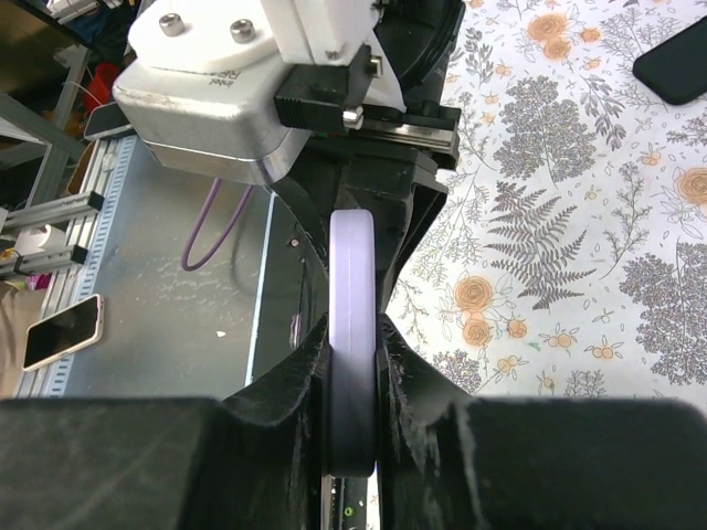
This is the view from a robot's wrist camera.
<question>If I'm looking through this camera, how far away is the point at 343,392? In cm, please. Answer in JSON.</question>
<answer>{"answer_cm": 10.9}</answer>
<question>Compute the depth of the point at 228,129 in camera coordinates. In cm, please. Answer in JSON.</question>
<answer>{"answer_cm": 9.9}</answer>
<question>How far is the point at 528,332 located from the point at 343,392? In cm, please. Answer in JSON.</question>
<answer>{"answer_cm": 35.9}</answer>
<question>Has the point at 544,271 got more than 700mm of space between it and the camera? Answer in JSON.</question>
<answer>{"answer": false}</answer>
